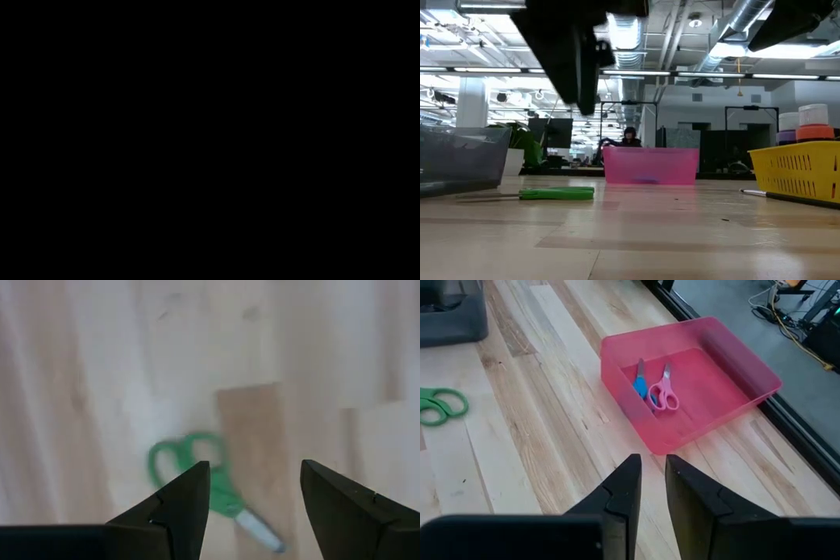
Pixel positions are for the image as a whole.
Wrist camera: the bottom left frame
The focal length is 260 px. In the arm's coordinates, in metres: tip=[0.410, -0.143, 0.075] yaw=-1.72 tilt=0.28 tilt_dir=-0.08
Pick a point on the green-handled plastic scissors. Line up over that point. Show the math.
Green-handled plastic scissors: at (222, 495)
Spot straight below the gripper: (251, 446)
Error right in the image ≈ -0.022 m
Error up in the image ≈ -0.037 m
Image right, in the arm's axes = (cos(yaw), sin(yaw)) = (cos(-1.72), sin(-1.72)) = (-0.149, -0.989)
Image up, in the arm's axes = (-sin(yaw), cos(yaw)) = (0.989, -0.149)
Move = error right × image right + error up × image up = -0.022 × (-0.149, -0.989) + (-0.037) × (0.989, -0.149) = (-0.033, 0.027) m
New position = tip + move = (0.410, -0.143) + (-0.033, 0.027) = (0.377, -0.116) m
Length of the move = √((-0.033)² + 0.027²) = 0.043 m
Lined up before the move (within 0.02 m)? 0.043 ≥ 0.02, so no
